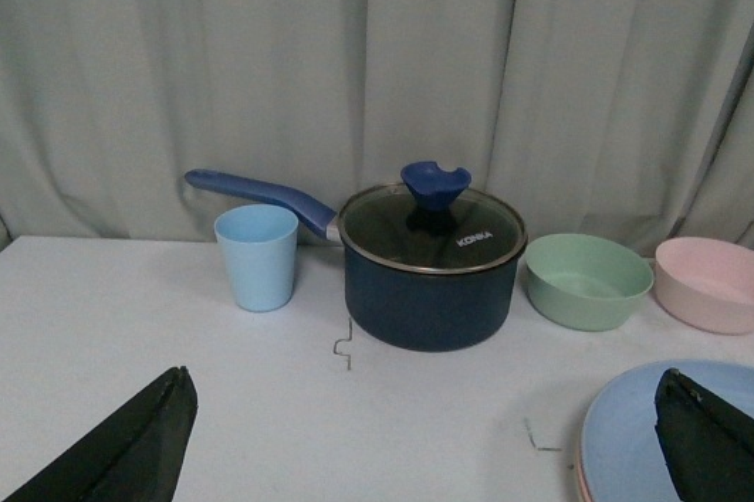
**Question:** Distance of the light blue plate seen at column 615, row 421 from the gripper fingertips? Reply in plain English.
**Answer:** roughly 35.9 cm

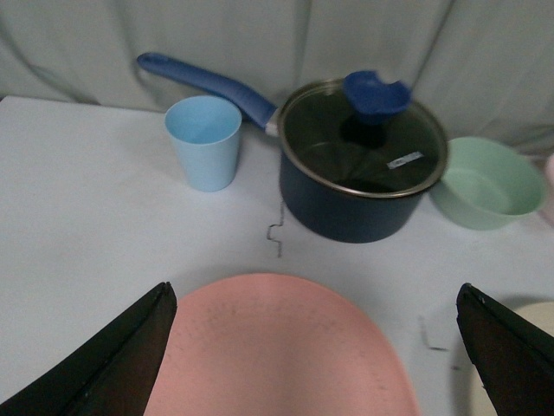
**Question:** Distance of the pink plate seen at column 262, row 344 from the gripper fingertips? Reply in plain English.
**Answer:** roughly 21.7 cm

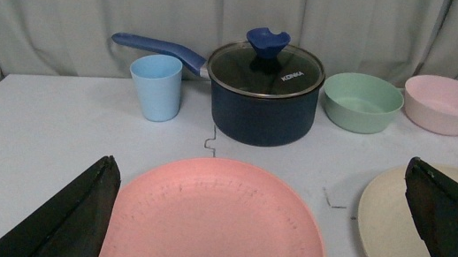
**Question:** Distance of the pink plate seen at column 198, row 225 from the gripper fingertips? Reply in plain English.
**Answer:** roughly 31.5 cm

